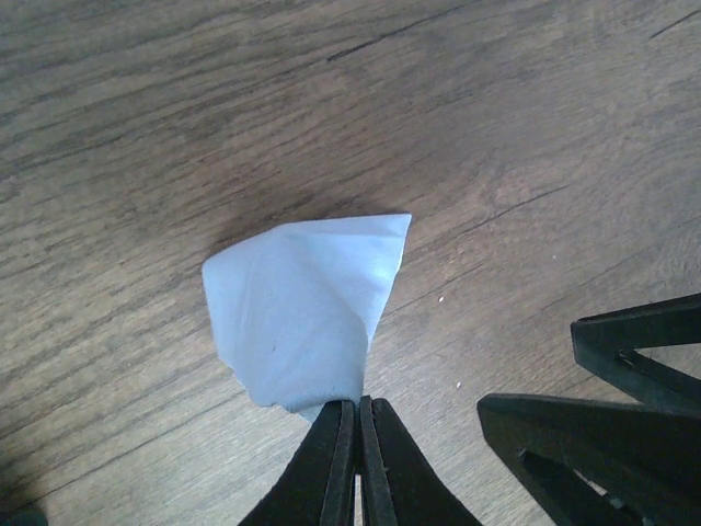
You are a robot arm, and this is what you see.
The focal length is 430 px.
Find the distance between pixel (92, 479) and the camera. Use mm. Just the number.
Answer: 188
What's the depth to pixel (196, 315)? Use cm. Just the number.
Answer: 19.3
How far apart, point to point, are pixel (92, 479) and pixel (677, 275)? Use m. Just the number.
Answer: 0.342
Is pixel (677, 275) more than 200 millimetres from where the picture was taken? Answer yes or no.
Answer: yes
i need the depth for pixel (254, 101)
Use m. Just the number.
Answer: 0.190
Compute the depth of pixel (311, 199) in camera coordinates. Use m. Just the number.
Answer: 0.202
